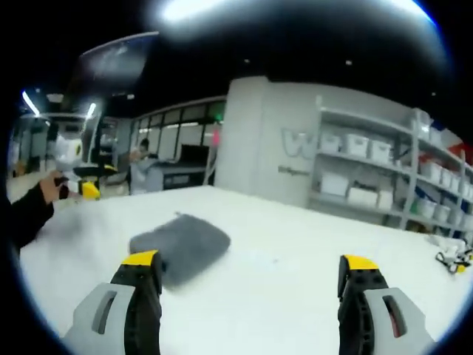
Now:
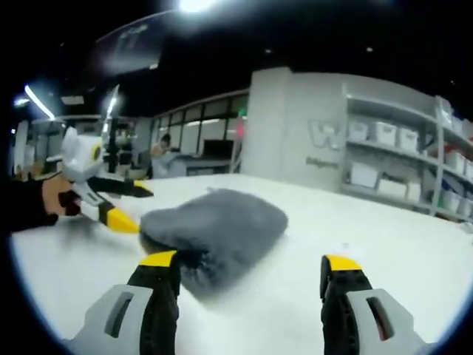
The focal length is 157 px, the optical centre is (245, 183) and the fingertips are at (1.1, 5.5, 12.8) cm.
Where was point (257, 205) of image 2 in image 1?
[208, 230]
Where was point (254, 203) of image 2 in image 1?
[207, 228]
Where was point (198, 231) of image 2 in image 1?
[165, 250]
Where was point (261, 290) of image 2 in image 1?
[206, 297]
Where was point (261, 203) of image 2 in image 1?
[210, 229]
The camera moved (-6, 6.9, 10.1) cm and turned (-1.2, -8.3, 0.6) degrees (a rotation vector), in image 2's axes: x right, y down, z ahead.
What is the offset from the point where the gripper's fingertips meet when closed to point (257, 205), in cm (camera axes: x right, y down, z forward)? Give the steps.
Same point in image 1: (208, 230)
Lens distortion: too large to triangulate
Depth by eye: about 28.0 cm
Right of the camera: about 2.2 cm
Down from the camera: about 4.1 cm
Offset = (right, down, depth) - fingertips = (2.2, 4.1, 28.0) - (1.1, 5.5, 12.8) = (1.1, -1.4, 15.2) cm
Is that point where the fingertips would close? no
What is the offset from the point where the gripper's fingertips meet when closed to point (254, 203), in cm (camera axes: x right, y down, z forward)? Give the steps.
Same point in image 1: (207, 228)
Lens distortion: too large to triangulate
Depth by eye: about 29.0 cm
Right of the camera = (x - centre x) * depth / focal length = (254 - 245) * 29.0 / 157 = 1.7 cm
Down from the camera = (y - centre y) * depth / focal length = (203 - 183) * 29.0 / 157 = 3.7 cm
Offset = (right, down, depth) - fingertips = (1.7, 3.7, 29.0) - (1.1, 5.5, 12.8) = (0.6, -1.8, 16.2) cm
Is that point where the fingertips would close? no
